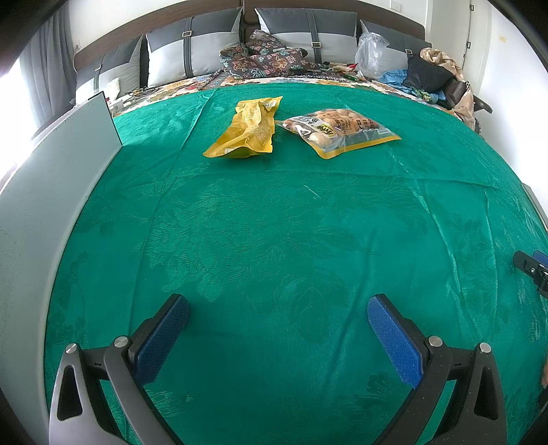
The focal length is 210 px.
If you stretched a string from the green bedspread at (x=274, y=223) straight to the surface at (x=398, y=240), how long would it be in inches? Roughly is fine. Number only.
4
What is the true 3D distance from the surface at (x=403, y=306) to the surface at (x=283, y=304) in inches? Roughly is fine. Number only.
3
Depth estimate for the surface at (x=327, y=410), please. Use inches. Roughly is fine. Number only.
3
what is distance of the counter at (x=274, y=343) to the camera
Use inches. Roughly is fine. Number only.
no counter in view
